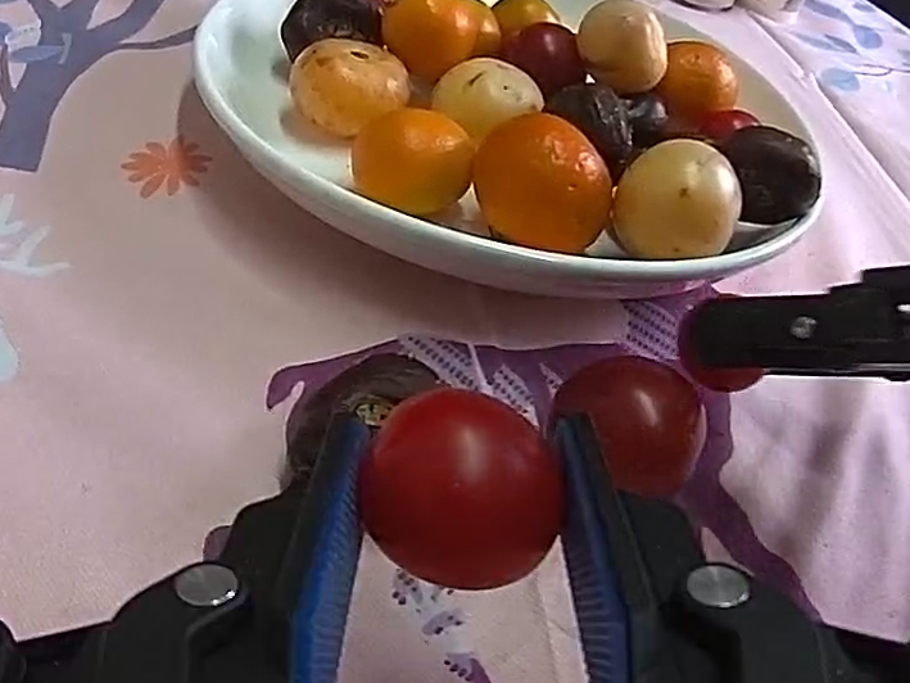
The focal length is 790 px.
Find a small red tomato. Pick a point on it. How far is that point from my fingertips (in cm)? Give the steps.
Where the fingertips would meet: at (457, 449), depth ≈ 13.1 cm
Small red tomato: at (458, 489), depth ≈ 10.4 cm
Ahead = object depth − fingertip depth = 10.4 − 13.1 = -2.7 cm
Right of the fingertips ≈ 0.0 cm
Down from the fingertips ≈ -0.1 cm
Distance = √(ahead² + right² + down²) = √((-2.7)² + 0.0² + (-0.1)²) = 2.7 cm
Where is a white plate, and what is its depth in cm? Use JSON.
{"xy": [288, 166], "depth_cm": 22.1}
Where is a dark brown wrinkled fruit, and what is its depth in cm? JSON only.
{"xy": [587, 107], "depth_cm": 26.4}
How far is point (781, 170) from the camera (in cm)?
24.3
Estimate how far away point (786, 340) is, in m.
0.18
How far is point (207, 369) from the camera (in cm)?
20.7
